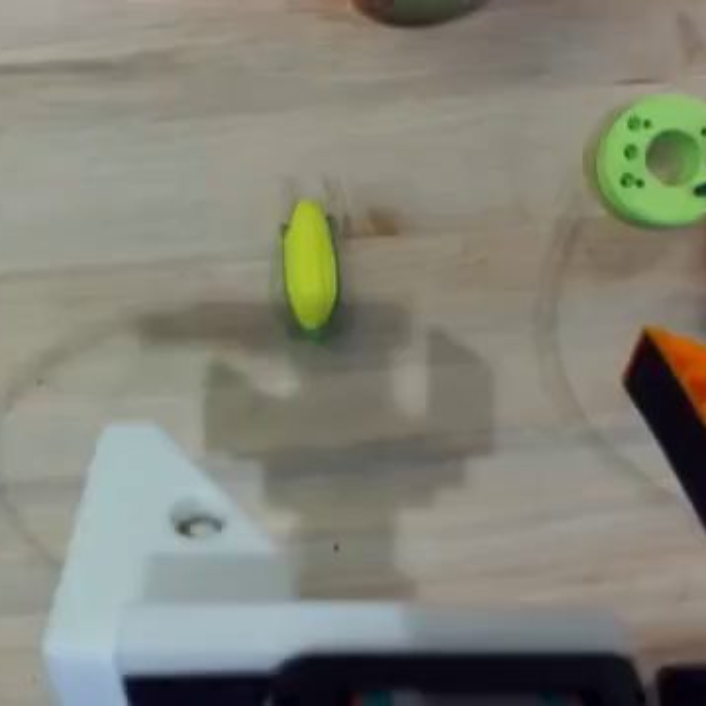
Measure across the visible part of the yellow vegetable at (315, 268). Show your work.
Physical span ≈ 3.7 cm
Edges: (283, 268), (340, 268)
Span in the image = 340 − 283 = 57 px
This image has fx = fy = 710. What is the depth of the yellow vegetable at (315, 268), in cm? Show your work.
Depth = focal length × physical span ÷ span in the image = 710 × 3.7 ÷ 57 = 46.1 cm
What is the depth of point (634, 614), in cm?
48.3
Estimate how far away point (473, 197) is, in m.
0.508
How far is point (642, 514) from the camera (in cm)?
49.1
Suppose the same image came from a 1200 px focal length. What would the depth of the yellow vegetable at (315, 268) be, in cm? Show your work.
Depth = focal length × physical span ÷ span in the image = 1200 × 3.7 ÷ 57 = 77.9 cm
